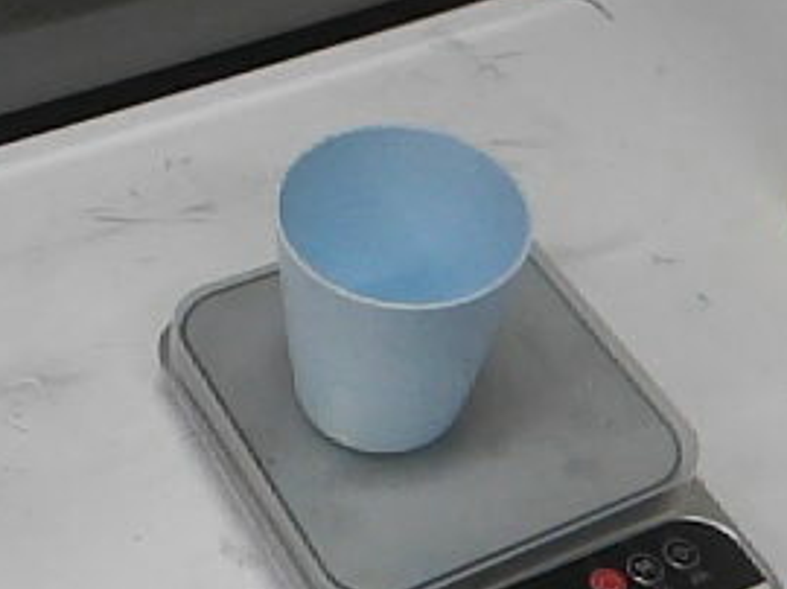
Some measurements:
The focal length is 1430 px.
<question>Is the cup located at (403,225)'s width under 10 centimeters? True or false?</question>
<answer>true</answer>
